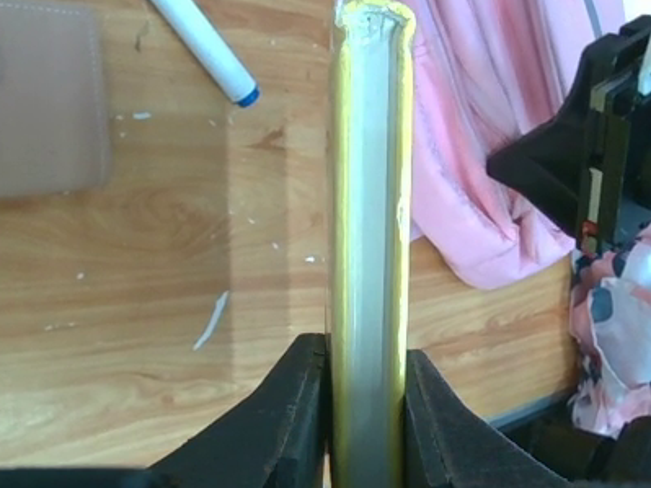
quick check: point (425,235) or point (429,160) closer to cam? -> The closer one is point (429,160).
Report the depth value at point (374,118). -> 11 cm from the camera.
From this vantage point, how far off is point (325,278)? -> The depth is 41 cm.
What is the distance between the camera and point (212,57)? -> Approximately 34 cm.
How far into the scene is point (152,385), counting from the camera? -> 34 cm.
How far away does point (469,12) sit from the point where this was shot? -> Approximately 38 cm.
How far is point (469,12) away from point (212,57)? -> Best guess: 14 cm.
